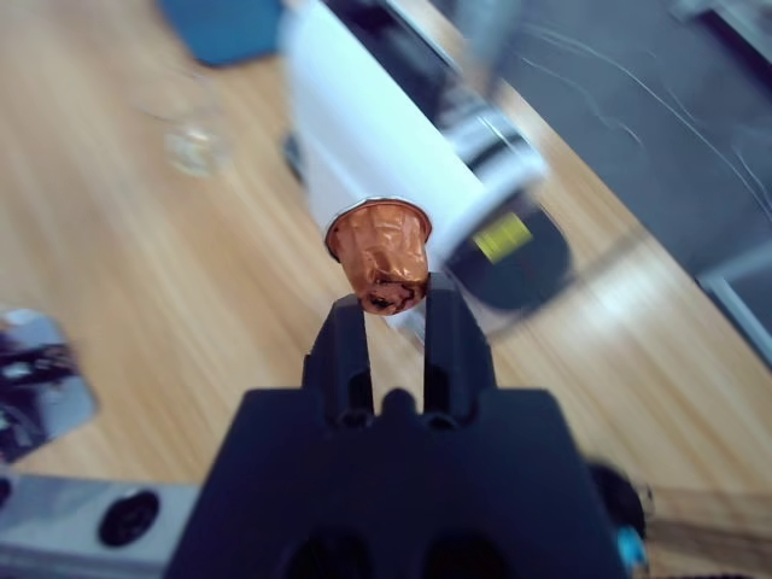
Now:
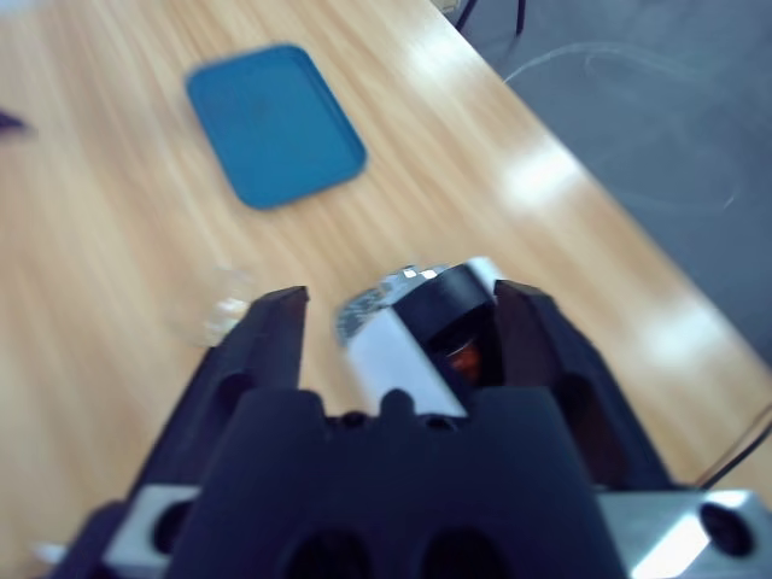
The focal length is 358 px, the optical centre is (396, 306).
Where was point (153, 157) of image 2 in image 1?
[121, 25]
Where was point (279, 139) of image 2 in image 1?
[234, 18]
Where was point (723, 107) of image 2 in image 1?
[632, 92]
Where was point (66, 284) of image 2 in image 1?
[40, 115]
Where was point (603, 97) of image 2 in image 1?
[530, 77]
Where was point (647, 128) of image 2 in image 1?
[567, 106]
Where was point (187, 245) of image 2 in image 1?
[151, 90]
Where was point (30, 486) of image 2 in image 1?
[2, 269]
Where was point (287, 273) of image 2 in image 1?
[243, 117]
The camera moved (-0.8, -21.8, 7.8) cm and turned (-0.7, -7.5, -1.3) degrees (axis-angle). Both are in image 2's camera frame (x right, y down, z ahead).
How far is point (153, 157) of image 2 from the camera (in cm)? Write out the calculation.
Match in image 1: (121, 25)
Lens distortion: too large to triangulate
Depth by eye ≈ 43.3 cm
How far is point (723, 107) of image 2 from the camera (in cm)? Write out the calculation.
Match in image 1: (632, 92)
Lens distortion: too large to triangulate
Depth by eye ≈ 173.1 cm
